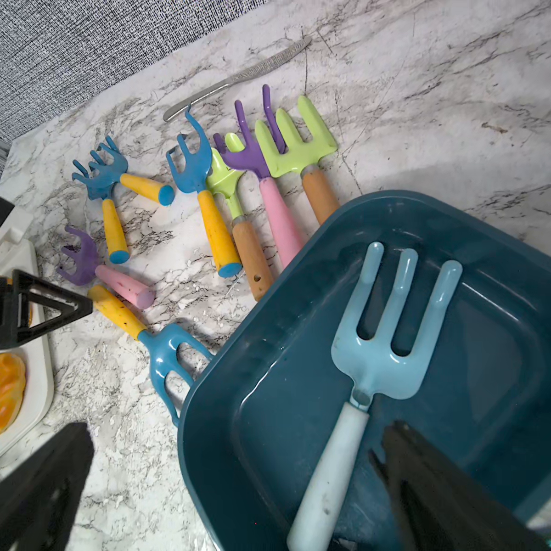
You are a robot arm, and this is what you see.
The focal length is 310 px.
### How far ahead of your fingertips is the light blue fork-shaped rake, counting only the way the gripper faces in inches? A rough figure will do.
4

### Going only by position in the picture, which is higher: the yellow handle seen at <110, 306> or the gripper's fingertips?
the yellow handle seen at <110, 306>

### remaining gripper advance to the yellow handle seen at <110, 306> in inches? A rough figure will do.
10

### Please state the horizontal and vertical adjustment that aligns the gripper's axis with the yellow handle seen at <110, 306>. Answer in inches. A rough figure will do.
6 left / 5 down

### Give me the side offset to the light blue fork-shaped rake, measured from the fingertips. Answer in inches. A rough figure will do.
4 right

